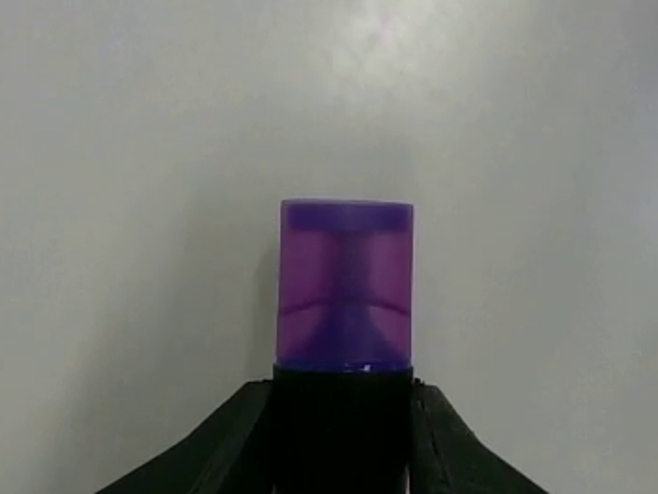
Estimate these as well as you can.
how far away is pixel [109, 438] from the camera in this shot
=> 0.181 meters
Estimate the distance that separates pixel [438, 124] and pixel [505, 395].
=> 0.068 meters
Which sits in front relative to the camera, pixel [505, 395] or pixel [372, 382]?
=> Pixel [372, 382]
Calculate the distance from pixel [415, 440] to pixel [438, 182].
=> 0.073 meters
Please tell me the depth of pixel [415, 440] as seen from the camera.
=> 0.118 meters
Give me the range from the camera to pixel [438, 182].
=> 0.173 meters
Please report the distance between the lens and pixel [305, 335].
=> 0.136 meters
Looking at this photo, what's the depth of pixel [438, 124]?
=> 0.171 meters
